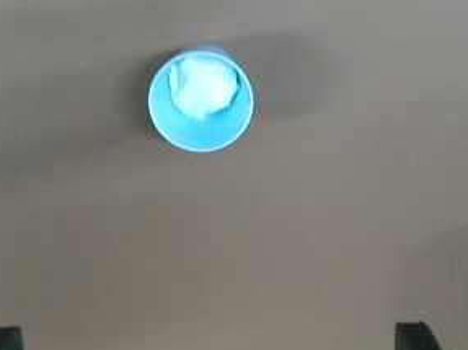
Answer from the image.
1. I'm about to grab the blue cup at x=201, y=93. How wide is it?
roughly 0.084 meters
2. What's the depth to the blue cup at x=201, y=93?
roughly 0.527 meters
